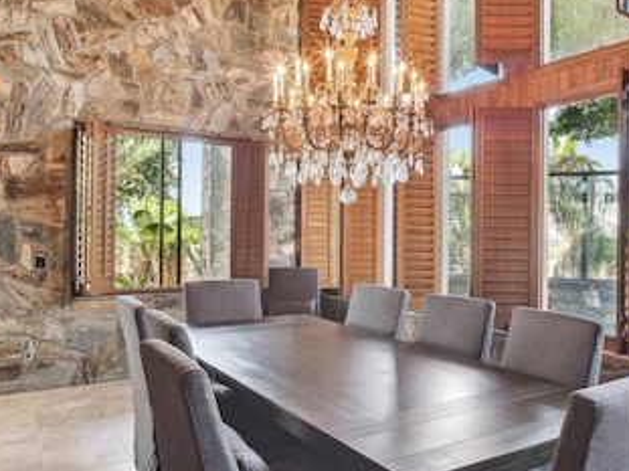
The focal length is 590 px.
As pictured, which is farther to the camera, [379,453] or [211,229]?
[211,229]

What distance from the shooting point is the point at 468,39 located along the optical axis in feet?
14.7

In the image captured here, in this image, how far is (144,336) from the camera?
8.73 feet

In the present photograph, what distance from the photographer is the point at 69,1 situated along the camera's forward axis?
16.2 feet

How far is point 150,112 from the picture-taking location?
5191 millimetres

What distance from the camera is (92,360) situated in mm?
5073

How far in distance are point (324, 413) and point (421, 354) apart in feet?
3.00

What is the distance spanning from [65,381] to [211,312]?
1.77 metres

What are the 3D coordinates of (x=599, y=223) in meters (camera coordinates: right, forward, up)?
(1.85, 3.56, 0.08)

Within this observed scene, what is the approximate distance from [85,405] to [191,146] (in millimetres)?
2579

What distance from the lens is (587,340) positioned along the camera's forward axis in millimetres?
2192

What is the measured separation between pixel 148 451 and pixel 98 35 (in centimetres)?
349

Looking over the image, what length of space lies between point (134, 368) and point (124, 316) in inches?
10.3

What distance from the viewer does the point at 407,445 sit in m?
1.62

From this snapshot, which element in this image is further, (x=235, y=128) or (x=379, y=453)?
(x=235, y=128)

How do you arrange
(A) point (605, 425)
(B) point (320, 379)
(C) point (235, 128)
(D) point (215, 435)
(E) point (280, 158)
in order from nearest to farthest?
1. (A) point (605, 425)
2. (D) point (215, 435)
3. (B) point (320, 379)
4. (E) point (280, 158)
5. (C) point (235, 128)

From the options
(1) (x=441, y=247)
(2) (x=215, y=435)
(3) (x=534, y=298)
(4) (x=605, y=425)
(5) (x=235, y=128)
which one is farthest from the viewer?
(5) (x=235, y=128)

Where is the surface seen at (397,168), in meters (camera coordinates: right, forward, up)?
(0.41, 2.76, 0.32)

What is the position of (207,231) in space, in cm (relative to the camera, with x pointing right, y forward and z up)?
(-107, 633, 5)

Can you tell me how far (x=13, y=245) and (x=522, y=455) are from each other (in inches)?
170

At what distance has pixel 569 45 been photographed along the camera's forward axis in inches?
142

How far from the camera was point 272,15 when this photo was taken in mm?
5660
